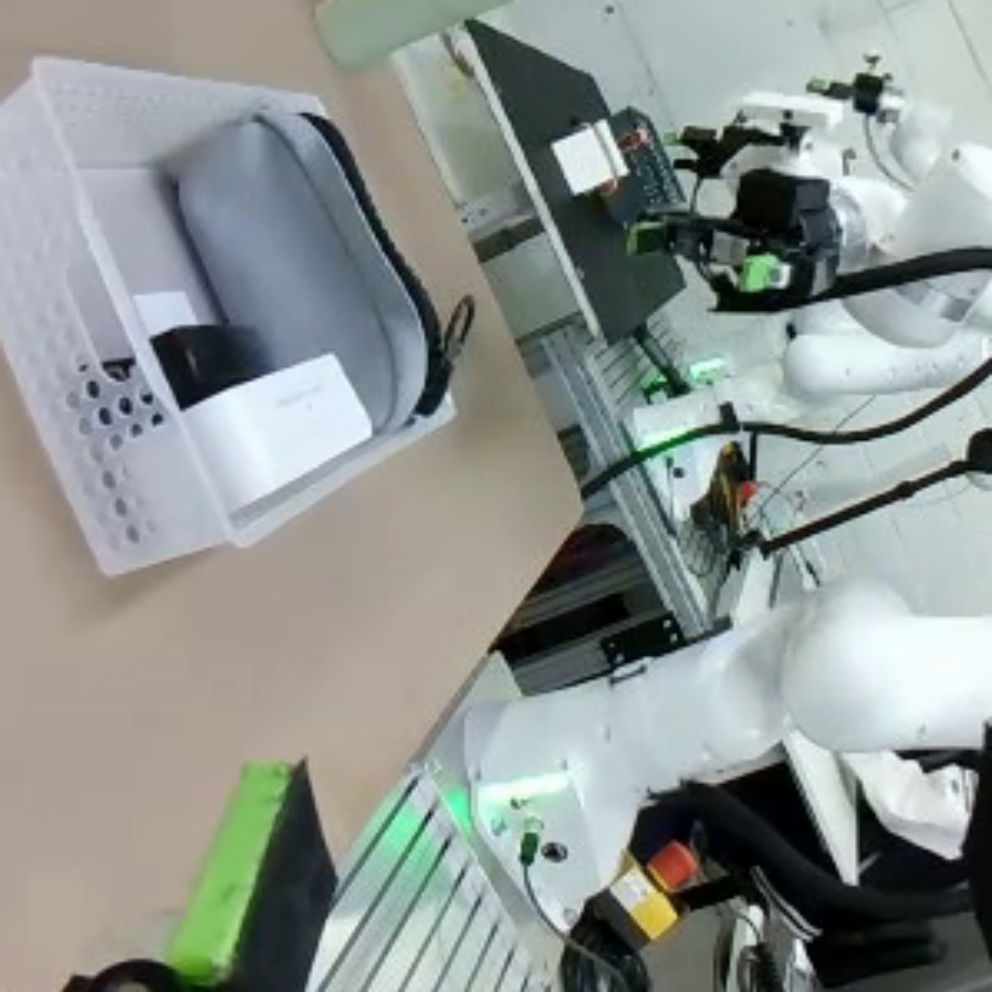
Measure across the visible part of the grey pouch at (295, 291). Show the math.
True size ≈ 9.1 cm
Edge pixels: (249, 327), (380, 226)
Size in pixels = √((380 - 249)² + (327 - 226)²) = 165 px
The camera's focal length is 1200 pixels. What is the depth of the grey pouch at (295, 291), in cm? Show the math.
Distance = focal length × true size / size in pixels = 1200 × 9.1 / 165 = 66.2 cm
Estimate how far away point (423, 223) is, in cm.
102.9
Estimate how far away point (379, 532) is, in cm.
74.0
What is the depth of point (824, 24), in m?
3.255
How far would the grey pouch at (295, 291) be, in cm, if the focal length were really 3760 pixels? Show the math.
Distance = focal length × true size / size in pixels = 3760 × 9.1 / 165 = 207.4 cm
